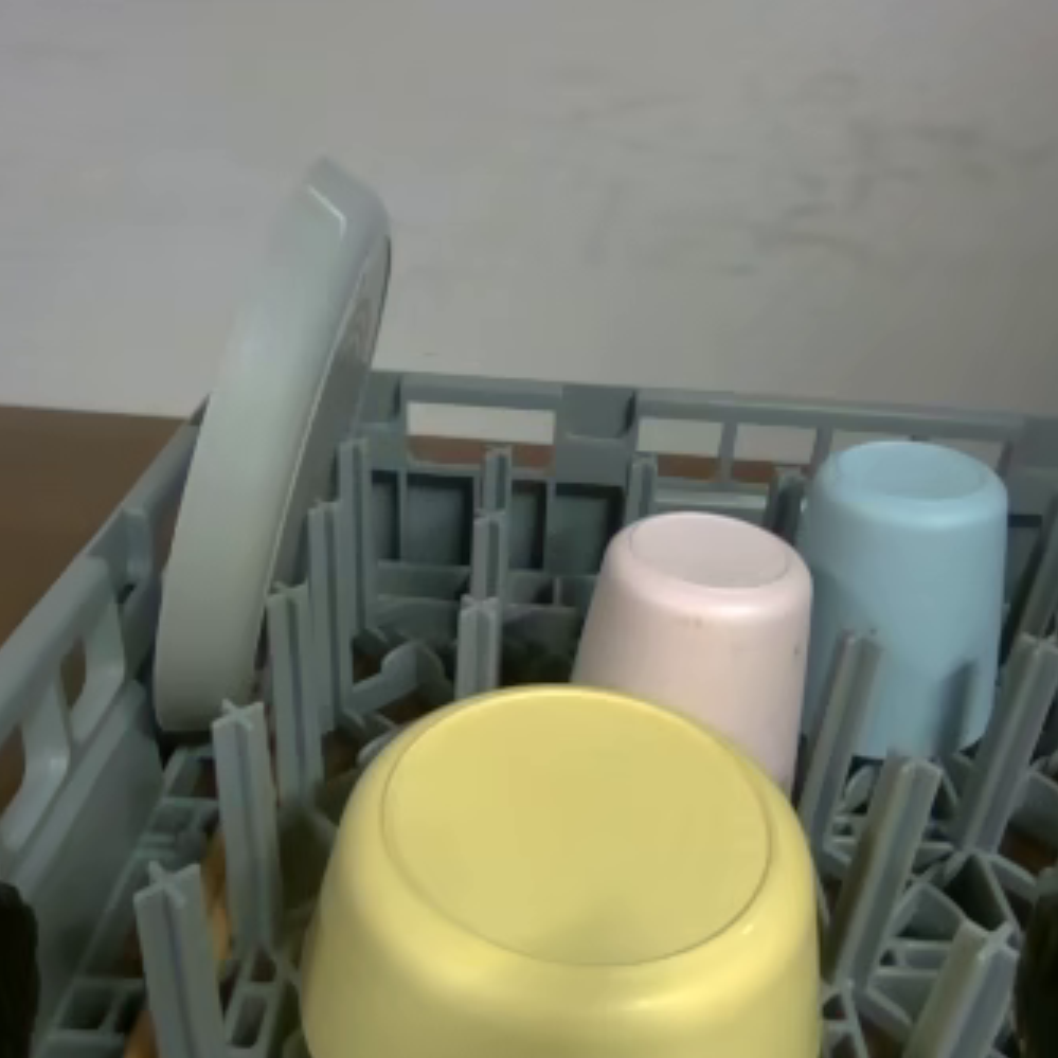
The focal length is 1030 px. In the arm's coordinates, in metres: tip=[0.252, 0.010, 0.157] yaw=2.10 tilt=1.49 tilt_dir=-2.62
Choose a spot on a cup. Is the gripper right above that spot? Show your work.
Cup: pixel (697, 630)
Where the gripper would land: below the picture
Gap right in the picture: about 0.048 m
Gap up in the picture: about 0.160 m
Picture right, in the arm's axes = (cos(yaw), sin(yaw)) = (cos(2.10), sin(2.10)) = (-0.505, 0.863)
Picture up, in the arm's axes = (-sin(yaw), cos(yaw)) = (-0.863, -0.505)
Move = gap right * picture right + gap up * picture up = 0.048 * (-0.505, 0.863) + 0.160 * (-0.863, -0.505) = (-0.162, -0.039) m
New position = tip + move = (0.252, 0.010) + (-0.162, -0.039) = (0.090, -0.029) m
Length of the move = sqrt((-0.162)^2 + (-0.039)^2) = 0.167 m
Lined up (within 0.02 m)? 0.167 >= 0.02, so no
